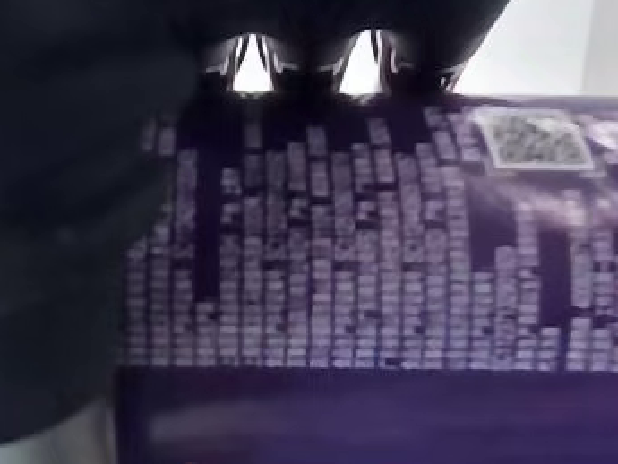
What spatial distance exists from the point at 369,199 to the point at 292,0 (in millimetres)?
28

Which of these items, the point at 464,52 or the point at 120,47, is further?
the point at 464,52

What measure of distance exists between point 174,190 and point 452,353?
0.046 meters

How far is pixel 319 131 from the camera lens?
88 millimetres

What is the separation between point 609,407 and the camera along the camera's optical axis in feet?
0.287

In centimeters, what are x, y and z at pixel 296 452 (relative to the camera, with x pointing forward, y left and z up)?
(8.1, 0.2, -3.4)

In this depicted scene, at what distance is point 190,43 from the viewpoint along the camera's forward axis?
0.064 metres

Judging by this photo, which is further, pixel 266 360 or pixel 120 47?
pixel 266 360

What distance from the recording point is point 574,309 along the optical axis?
8.3cm

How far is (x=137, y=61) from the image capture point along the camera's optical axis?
52mm

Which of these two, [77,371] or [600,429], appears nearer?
[77,371]

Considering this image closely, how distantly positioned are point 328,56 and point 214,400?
0.054 metres

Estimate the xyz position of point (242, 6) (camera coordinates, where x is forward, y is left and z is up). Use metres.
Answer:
(0.070, 0.008, 0.027)

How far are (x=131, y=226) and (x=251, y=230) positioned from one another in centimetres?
2.3

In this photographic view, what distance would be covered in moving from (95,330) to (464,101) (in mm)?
73

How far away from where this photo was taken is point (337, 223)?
8.0 cm

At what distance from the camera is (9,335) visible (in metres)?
0.051

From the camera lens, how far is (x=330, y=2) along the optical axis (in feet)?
0.247

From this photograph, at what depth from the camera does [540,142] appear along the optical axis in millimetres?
96

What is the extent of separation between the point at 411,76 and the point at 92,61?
6.6cm

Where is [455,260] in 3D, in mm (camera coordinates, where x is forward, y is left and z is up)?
(81, -20, -4)
